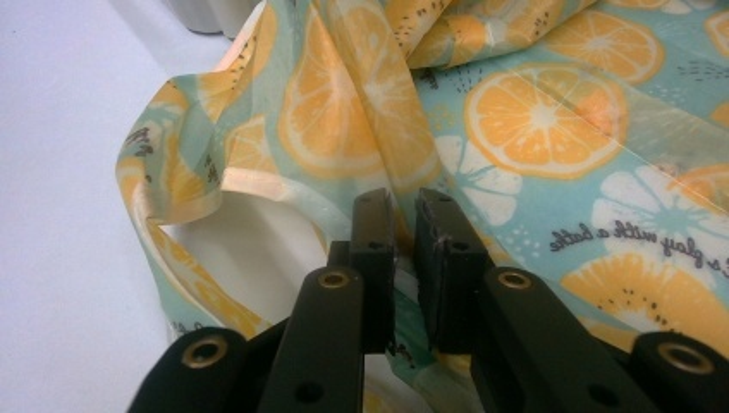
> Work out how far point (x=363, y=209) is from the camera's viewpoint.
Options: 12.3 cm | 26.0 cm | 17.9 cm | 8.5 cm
8.5 cm
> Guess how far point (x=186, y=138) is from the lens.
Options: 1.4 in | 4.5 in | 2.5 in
4.5 in
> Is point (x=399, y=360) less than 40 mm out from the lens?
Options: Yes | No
No
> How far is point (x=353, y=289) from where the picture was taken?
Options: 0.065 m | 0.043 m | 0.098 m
0.065 m
